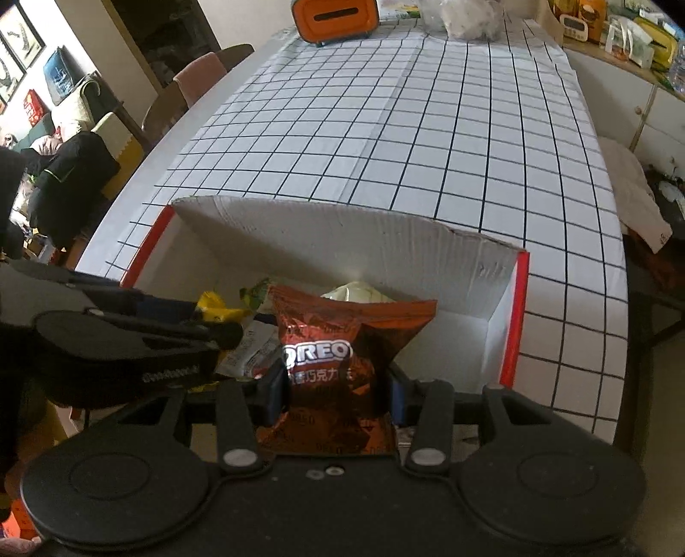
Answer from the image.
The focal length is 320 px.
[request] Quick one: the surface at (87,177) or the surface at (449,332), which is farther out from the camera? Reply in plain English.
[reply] The surface at (87,177) is further.
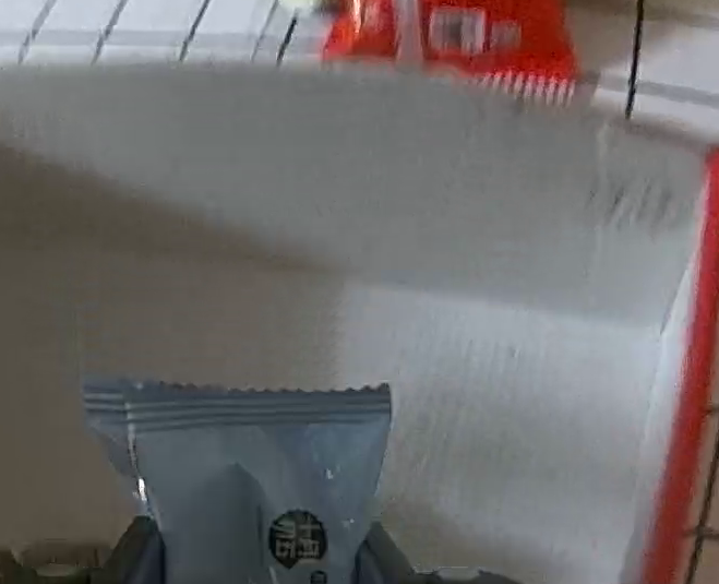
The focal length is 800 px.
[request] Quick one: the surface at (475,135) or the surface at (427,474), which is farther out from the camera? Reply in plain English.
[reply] The surface at (427,474) is further.
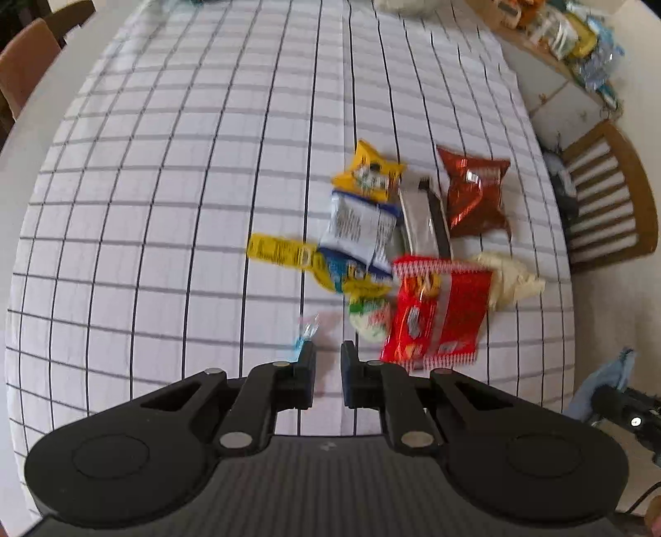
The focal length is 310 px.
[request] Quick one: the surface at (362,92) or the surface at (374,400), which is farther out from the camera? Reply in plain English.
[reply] The surface at (362,92) is further.
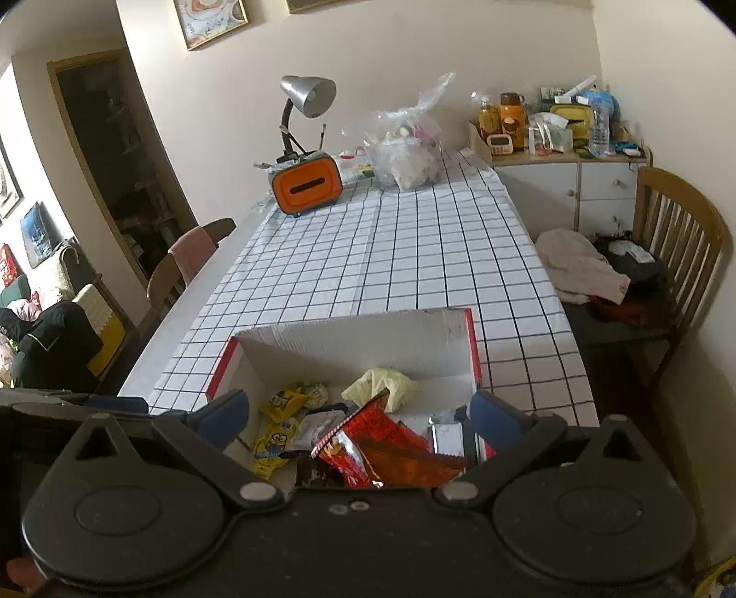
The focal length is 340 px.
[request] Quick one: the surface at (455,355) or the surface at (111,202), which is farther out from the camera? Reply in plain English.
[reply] The surface at (111,202) is further.
